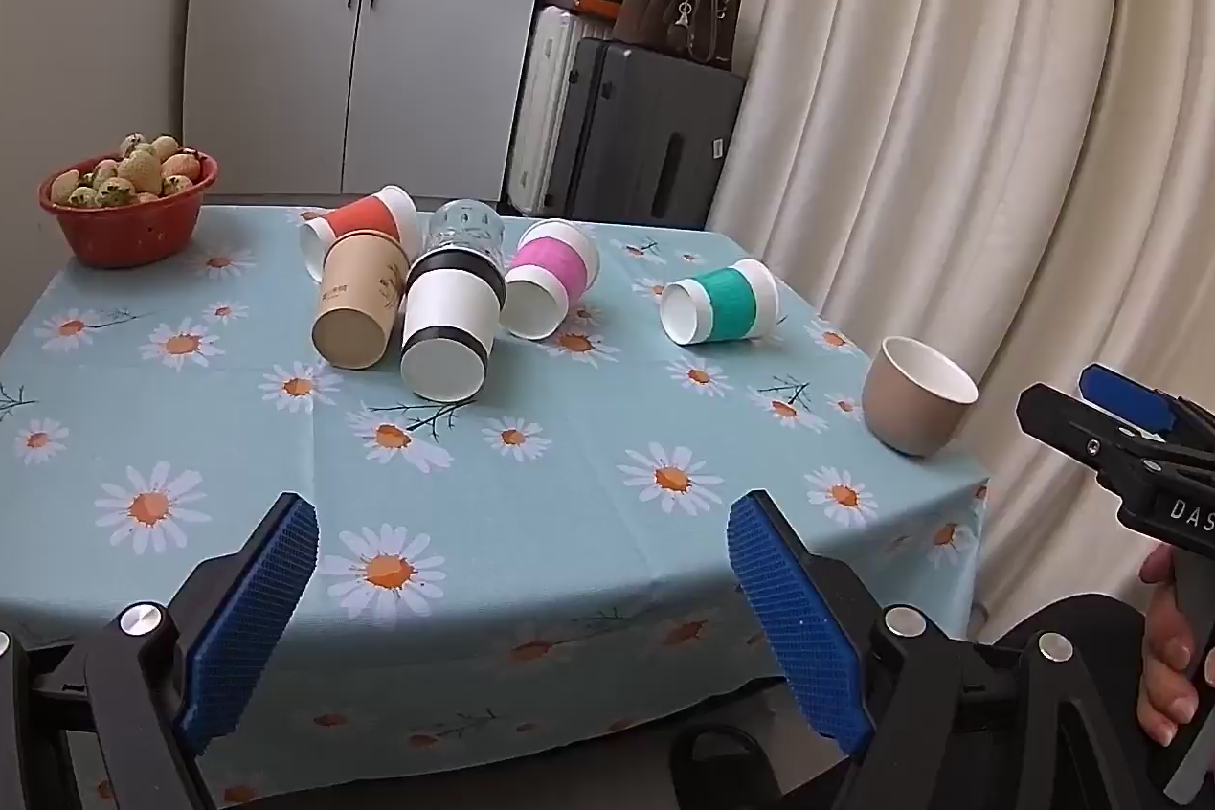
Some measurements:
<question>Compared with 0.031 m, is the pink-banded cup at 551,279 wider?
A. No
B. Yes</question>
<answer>B</answer>
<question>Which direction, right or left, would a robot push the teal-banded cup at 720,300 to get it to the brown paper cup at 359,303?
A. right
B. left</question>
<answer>B</answer>
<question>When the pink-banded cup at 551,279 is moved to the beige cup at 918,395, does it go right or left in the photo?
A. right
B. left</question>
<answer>A</answer>
